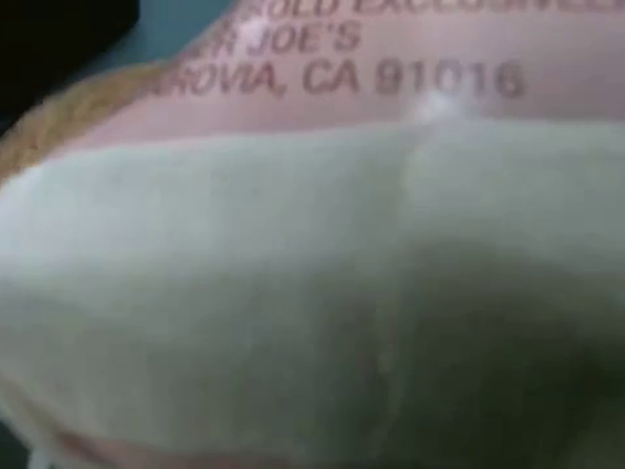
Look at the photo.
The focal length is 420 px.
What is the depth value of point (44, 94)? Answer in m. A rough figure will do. roughly 0.36 m
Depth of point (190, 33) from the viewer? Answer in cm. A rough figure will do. roughly 43 cm
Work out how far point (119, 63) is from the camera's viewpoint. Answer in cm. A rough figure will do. roughly 39 cm
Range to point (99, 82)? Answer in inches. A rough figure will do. roughly 14 in
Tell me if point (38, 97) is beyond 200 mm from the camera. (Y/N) Y
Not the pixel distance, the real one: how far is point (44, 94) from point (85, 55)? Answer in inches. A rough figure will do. roughly 2 in
